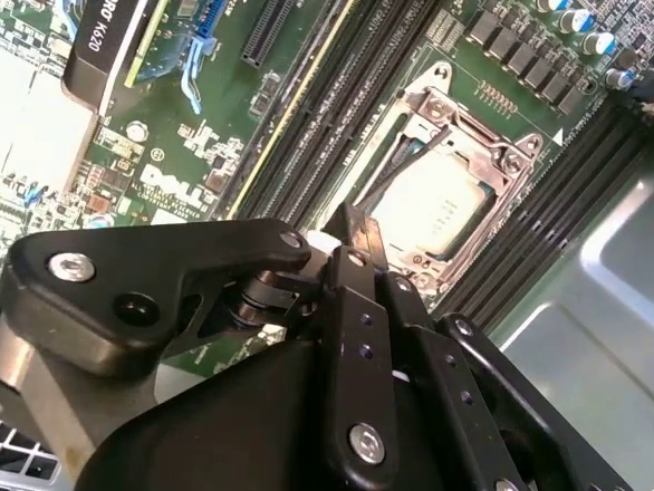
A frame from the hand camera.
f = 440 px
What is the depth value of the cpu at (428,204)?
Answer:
20 cm
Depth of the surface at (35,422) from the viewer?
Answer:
7 cm
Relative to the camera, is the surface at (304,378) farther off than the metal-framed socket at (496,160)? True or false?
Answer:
False
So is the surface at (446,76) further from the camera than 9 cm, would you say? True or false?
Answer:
True
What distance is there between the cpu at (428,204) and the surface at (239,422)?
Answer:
15 cm
